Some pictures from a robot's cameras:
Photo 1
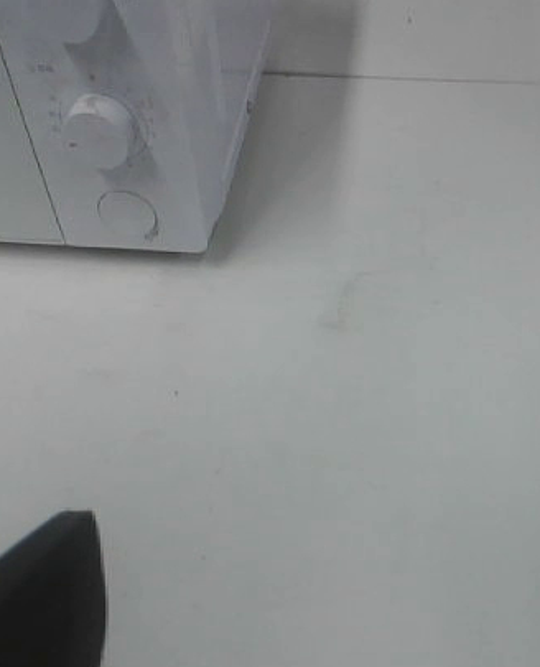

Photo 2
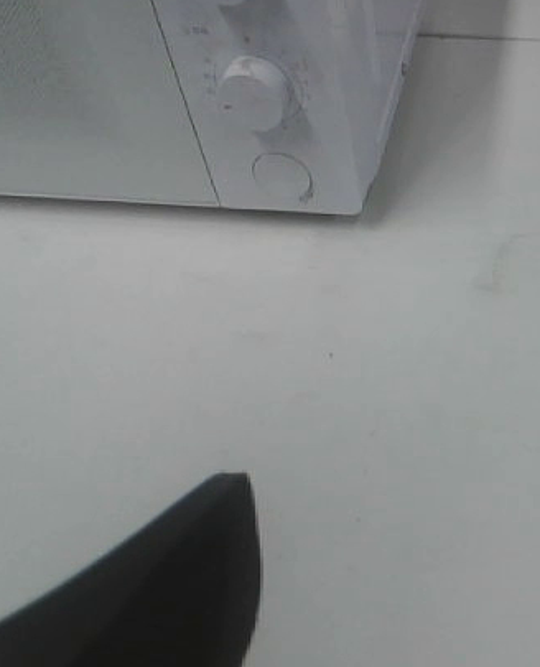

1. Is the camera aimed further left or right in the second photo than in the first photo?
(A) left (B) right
(A) left
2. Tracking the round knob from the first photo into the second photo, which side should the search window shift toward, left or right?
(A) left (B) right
(B) right
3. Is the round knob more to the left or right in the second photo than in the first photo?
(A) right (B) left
(A) right
